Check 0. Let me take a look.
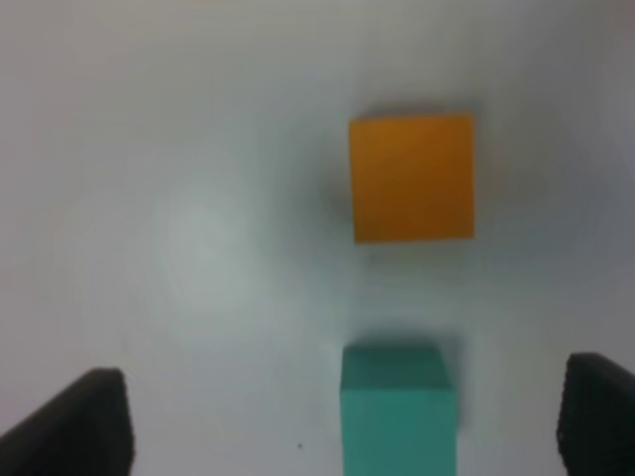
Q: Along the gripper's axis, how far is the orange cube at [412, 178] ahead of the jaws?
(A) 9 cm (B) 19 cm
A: (A)
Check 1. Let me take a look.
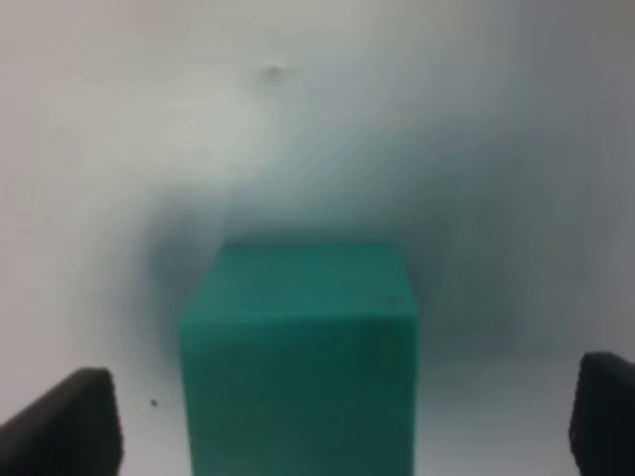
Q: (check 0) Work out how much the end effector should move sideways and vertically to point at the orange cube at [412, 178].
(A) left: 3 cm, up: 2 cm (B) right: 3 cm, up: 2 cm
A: (B)
